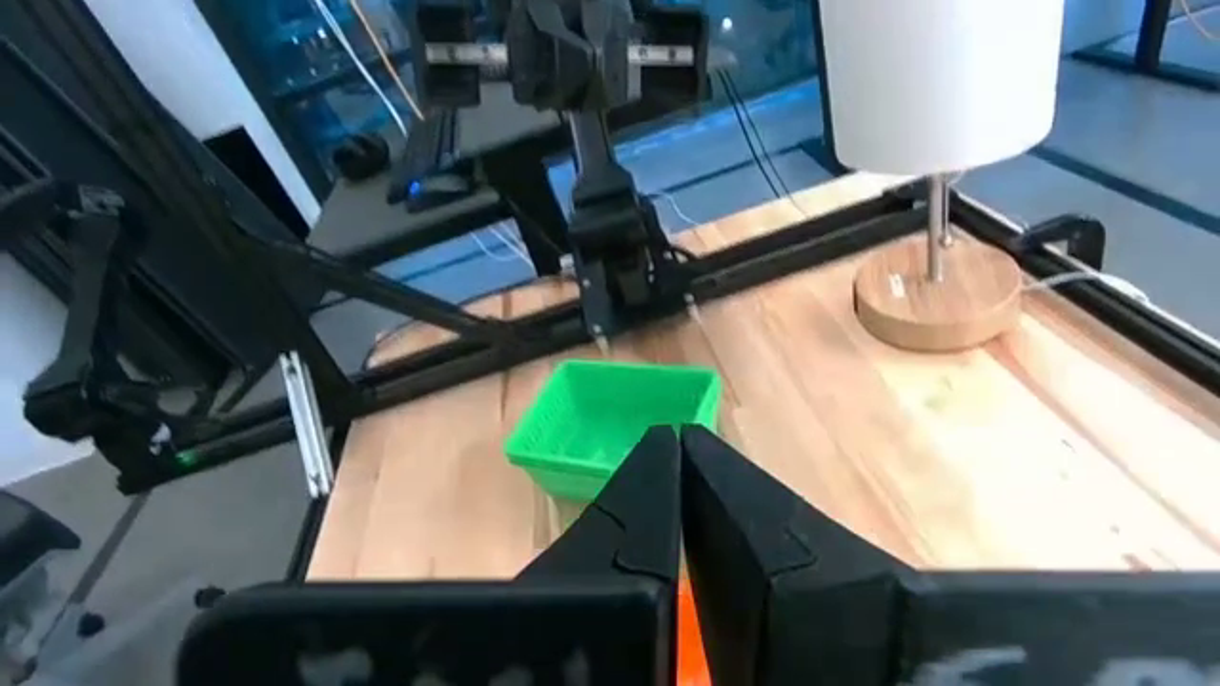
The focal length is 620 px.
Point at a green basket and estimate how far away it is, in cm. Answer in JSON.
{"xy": [614, 423], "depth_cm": 57.1}
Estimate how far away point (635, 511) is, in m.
0.07
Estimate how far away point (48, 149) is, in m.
2.24
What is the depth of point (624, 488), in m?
0.08
